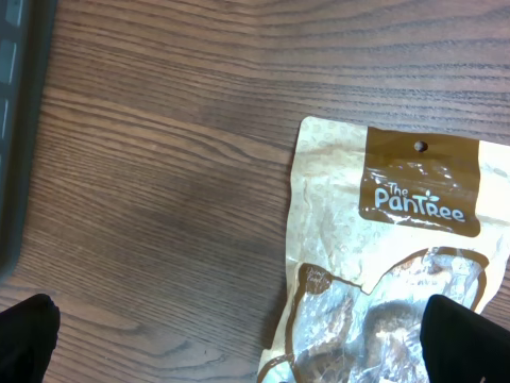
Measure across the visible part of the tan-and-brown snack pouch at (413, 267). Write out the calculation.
Real size: about 13.5 cm
Edges: (287, 247), (499, 282)
Size in pixels = sqrt((499 - 287)^2 + (282 - 247)^2) = 215 px
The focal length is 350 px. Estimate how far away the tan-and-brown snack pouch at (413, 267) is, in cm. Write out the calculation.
Depth = focal length * real size / size in pixels = 350 * 13.5 / 215 = 22.0 cm
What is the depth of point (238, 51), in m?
0.24
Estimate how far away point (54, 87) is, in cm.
27.0
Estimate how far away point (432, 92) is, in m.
0.22
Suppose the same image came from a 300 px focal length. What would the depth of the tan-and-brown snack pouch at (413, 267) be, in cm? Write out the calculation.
Depth = focal length * real size / size in pixels = 300 * 13.5 / 215 = 18.8 cm
